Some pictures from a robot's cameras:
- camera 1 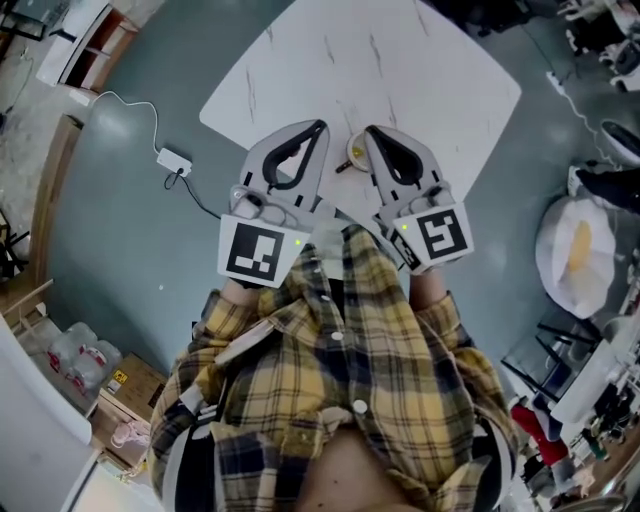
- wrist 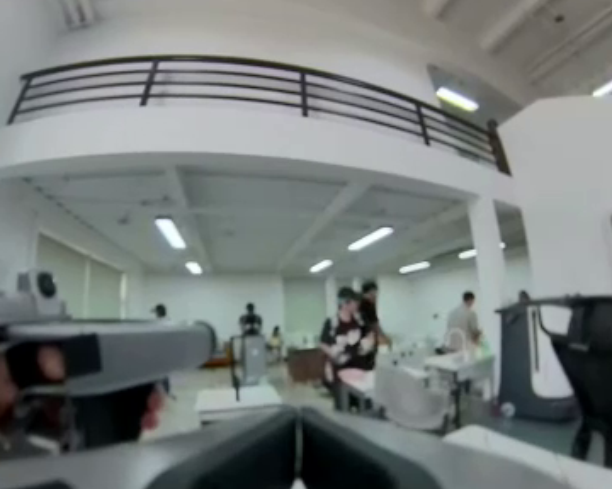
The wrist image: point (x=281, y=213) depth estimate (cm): 354
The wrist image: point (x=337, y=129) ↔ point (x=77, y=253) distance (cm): 445
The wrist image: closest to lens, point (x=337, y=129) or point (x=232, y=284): point (x=337, y=129)
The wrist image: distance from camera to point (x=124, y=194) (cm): 273
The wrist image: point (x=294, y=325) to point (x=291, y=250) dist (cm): 217
